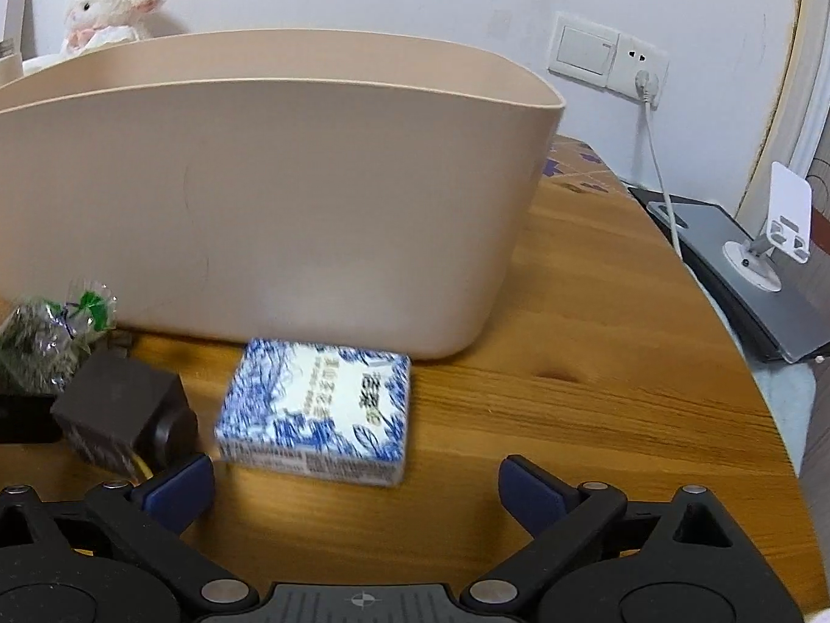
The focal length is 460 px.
Would you mind estimating how wide the blue-and-white box is, in centimetres? A rough figure will do.
Approximately 6 cm.
Depth of the plush lamb from the viewer, in centimetres? A rough figure will do.
Close to 37 cm.
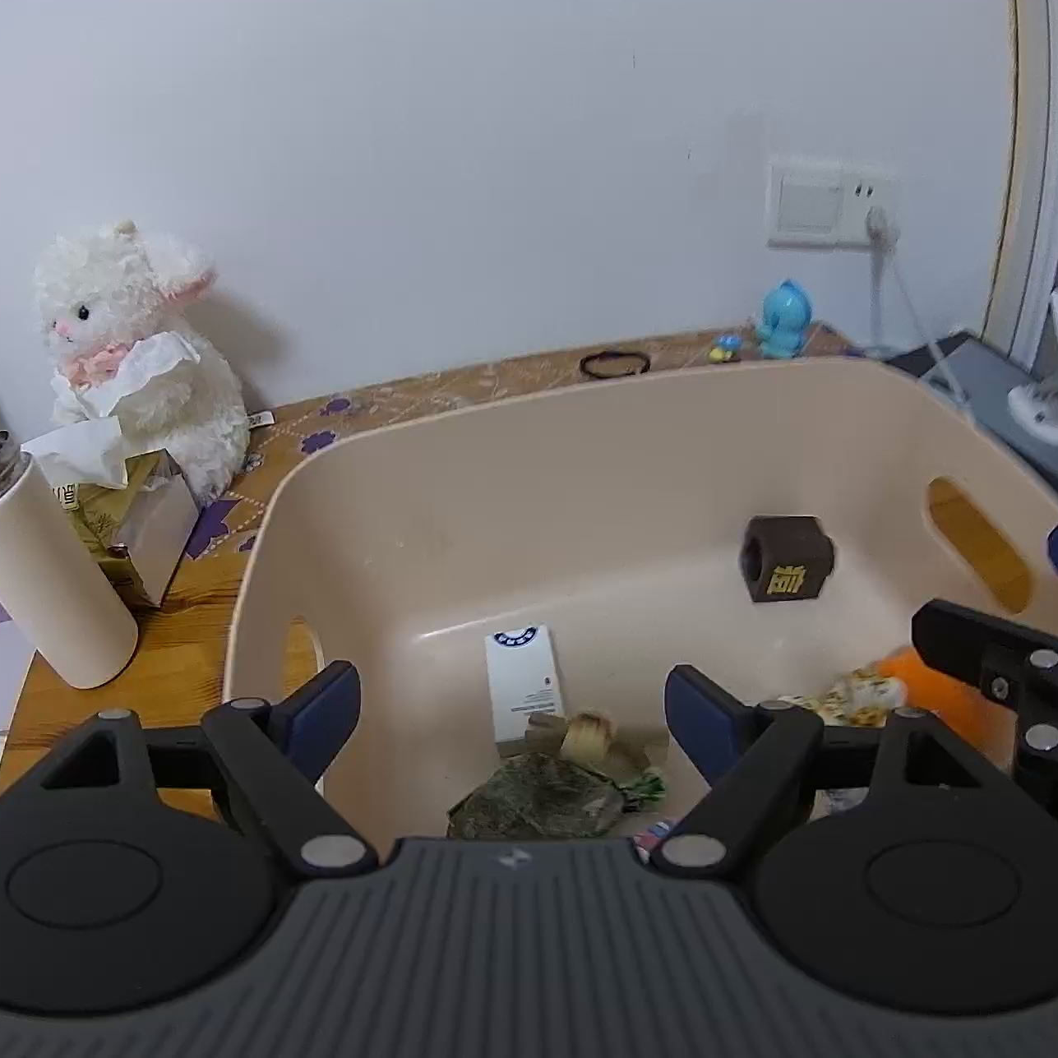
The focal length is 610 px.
Would you mind estimating how wide the white carton is, in centimetres? A rough figure will do.
Approximately 3 cm.
Depth of the tissue box near x=128, y=515 from the viewer, in centimetres? A rough figure will do.
Close to 33 cm.
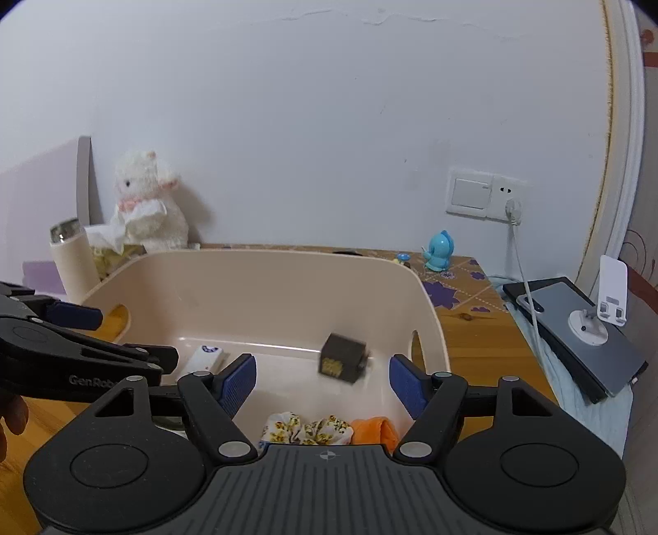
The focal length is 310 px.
Depth of the floral scrunchie from the viewer, in centimetres? A rough figure will do.
Close to 24 cm.
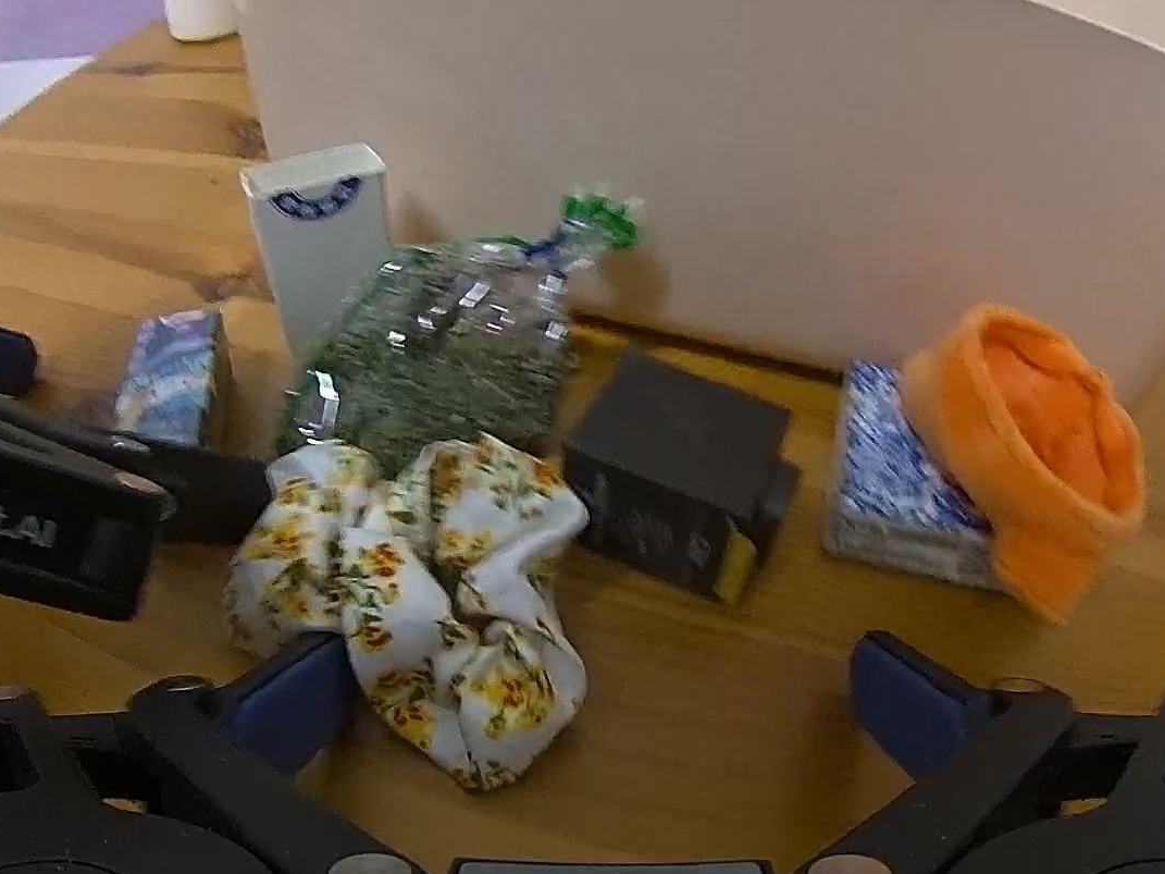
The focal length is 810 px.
Depth of the black box from the viewer, in centimetres? A rough figure will do.
Close to 16 cm.
